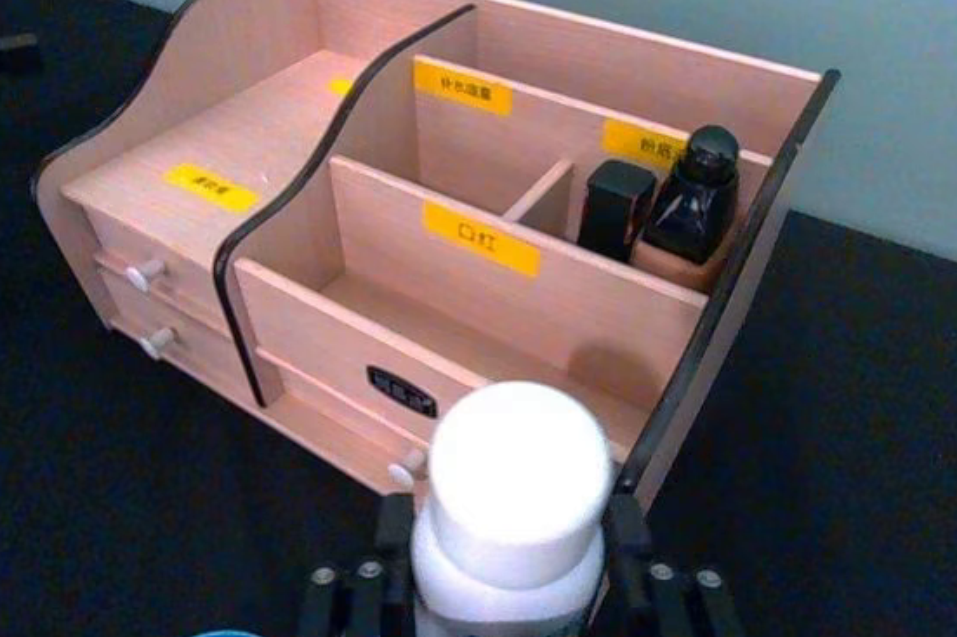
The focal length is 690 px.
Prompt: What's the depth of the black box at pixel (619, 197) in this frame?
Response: 23.2 cm.

